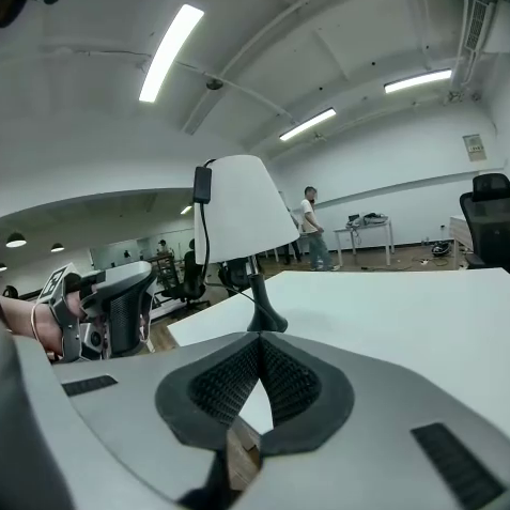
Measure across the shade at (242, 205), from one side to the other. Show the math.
Actual size ~ 13.0 cm
Opposite edges: (205, 212), (281, 198)
Size in the image = sqrt((281 - 205)**2 + (212 - 198)**2) = 77 px
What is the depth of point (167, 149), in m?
2.587
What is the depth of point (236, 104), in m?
2.352
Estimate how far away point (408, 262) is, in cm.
209.0
